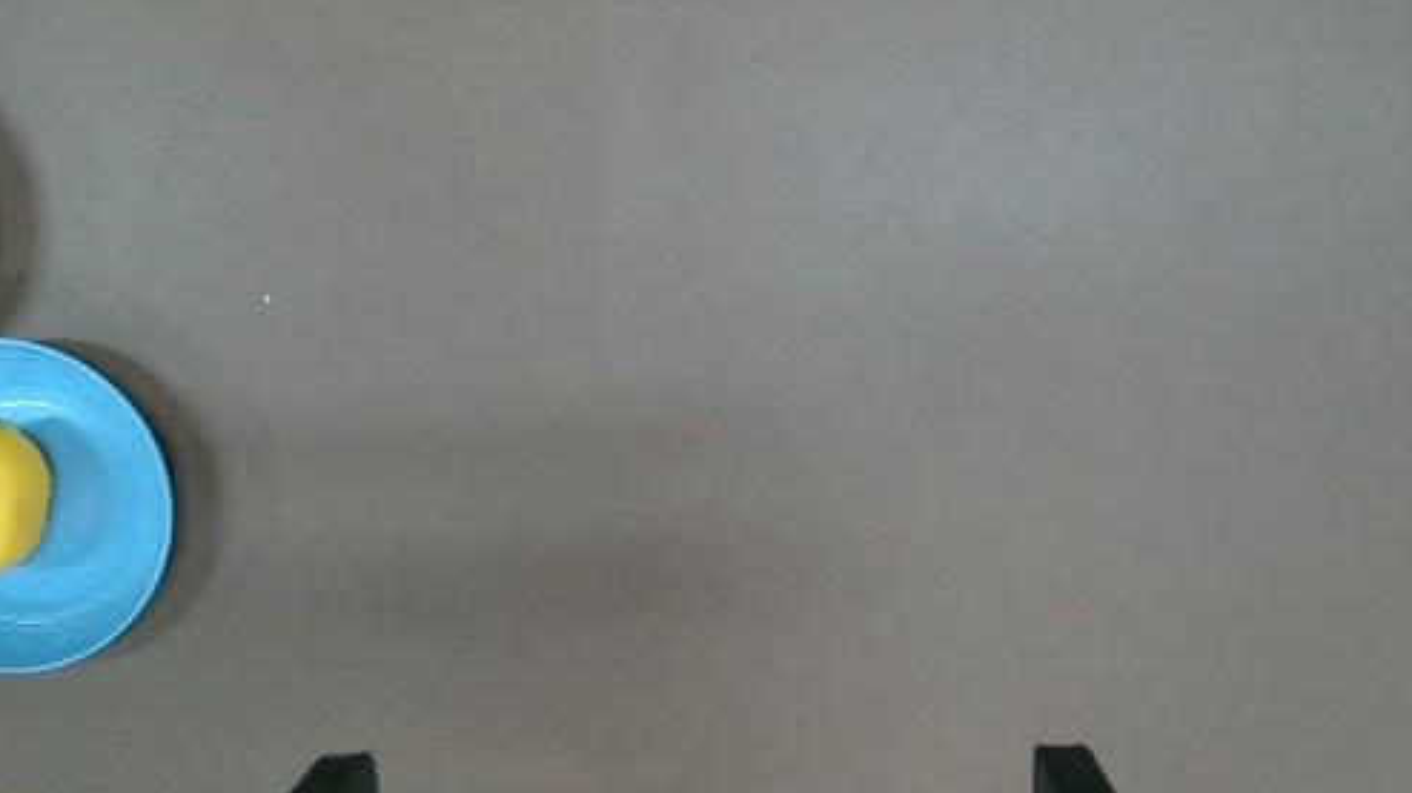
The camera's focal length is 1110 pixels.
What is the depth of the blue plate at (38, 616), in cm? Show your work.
Actual size ≈ 19.7 cm
Edges: (14, 342), (14, 671)
Size in pixels = 671 − 342 = 329 px
Depth = focal length × actual size ÷ size in pixels = 1110 × 19.7 ÷ 329 = 66.5 cm
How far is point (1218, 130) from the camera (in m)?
0.63
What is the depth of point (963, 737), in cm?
67.3
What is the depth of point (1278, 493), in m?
0.66
